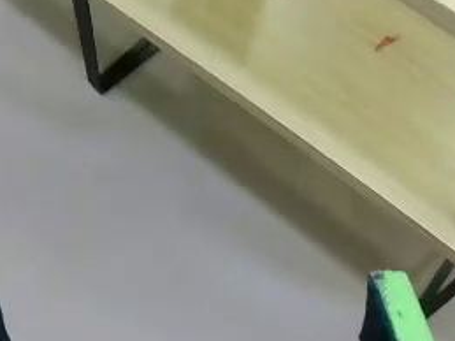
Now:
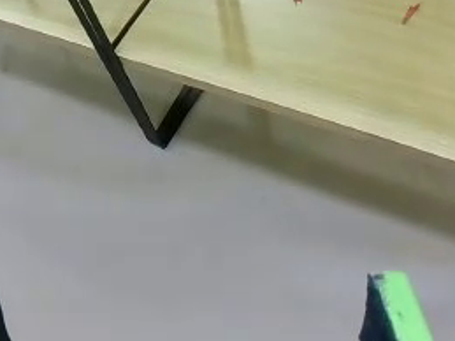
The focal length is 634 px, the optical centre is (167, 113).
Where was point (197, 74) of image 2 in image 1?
[161, 32]
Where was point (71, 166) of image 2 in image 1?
[4, 82]
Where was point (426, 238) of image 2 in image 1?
[328, 263]
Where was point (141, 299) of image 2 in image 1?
[32, 235]
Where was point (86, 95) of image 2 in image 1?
[42, 18]
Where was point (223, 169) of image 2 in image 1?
[152, 133]
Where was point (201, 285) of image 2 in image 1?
[95, 239]
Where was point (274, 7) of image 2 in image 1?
out of view
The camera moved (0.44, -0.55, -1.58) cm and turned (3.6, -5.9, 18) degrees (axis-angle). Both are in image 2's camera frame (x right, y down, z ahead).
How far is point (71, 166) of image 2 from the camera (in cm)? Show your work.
In image 1: (4, 82)
Lens distortion: small
With the camera's turn undone = (4, 82) rotated by (-3.6, 5.9, -18) degrees = (75, 162)
Parallax in x = 75 - 71 = 4 px, too small to triangulate
Depth ~ 72.2 cm
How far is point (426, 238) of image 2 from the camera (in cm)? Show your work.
In image 1: (328, 263)
Lens distortion: too large to triangulate
Depth ~ 55.7 cm
